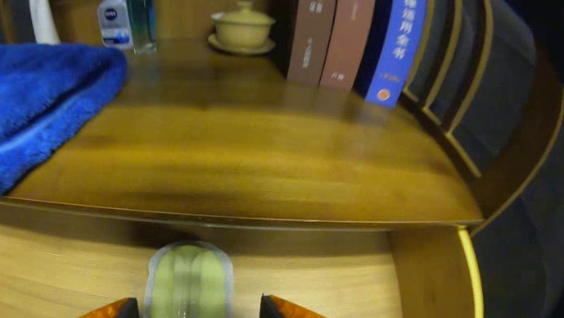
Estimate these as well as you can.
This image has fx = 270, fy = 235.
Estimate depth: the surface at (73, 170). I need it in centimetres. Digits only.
13
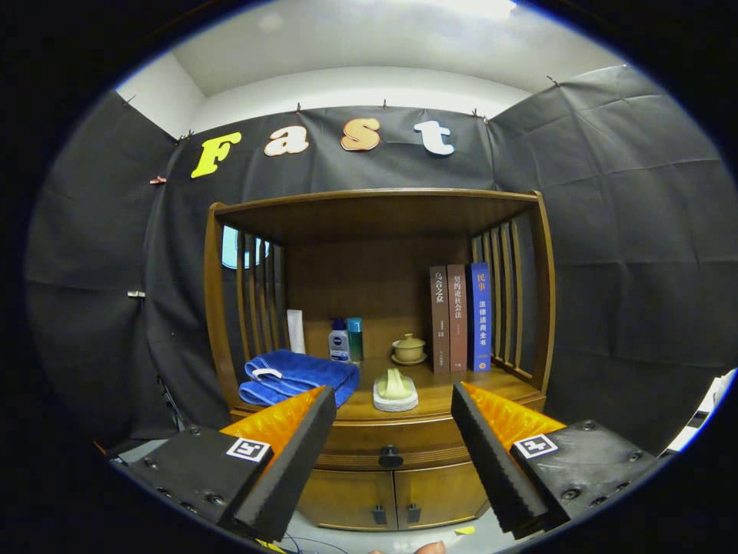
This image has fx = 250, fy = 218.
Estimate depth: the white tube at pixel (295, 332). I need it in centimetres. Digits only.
60
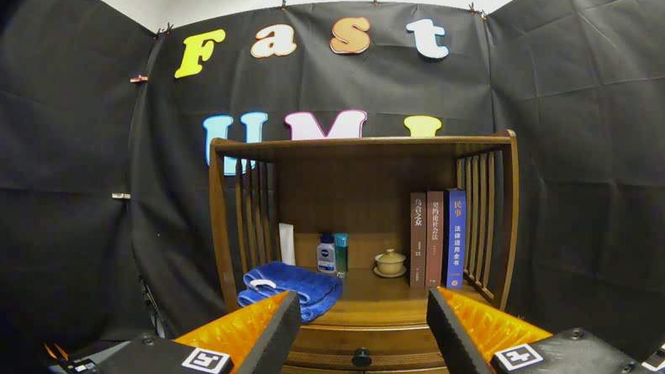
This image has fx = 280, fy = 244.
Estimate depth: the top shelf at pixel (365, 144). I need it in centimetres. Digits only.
47
